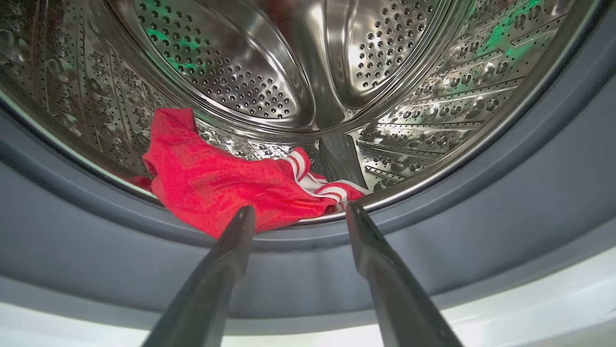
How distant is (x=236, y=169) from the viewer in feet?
0.55

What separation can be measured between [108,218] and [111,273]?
0.03m

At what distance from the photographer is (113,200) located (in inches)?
5.72

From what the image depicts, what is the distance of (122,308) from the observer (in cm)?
11.8

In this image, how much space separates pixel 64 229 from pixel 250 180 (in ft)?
0.34

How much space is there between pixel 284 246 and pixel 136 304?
0.306ft

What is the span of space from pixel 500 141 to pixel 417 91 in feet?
0.79

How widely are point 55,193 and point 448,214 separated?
229 mm

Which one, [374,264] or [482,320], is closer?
[374,264]

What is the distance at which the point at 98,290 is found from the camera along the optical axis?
0.378 ft

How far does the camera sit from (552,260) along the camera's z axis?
10.0 cm

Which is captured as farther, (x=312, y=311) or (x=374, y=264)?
(x=312, y=311)

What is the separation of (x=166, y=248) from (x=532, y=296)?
0.744ft

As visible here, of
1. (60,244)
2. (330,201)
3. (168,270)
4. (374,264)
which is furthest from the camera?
(330,201)

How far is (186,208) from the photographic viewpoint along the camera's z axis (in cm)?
15.6

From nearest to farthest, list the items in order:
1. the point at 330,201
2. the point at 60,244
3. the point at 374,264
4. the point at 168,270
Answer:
the point at 374,264 → the point at 60,244 → the point at 168,270 → the point at 330,201

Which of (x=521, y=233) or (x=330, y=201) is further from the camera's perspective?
(x=330, y=201)

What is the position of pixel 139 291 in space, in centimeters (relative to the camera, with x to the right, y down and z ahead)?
(-9.2, 6.8, 12.7)

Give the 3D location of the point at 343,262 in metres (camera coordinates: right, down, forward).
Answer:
(0.026, 0.064, 0.161)

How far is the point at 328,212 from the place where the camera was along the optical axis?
7.61 inches

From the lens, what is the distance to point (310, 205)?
186 millimetres

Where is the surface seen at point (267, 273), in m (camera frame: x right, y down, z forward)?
(-0.026, 0.073, 0.162)

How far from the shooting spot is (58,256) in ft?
0.36
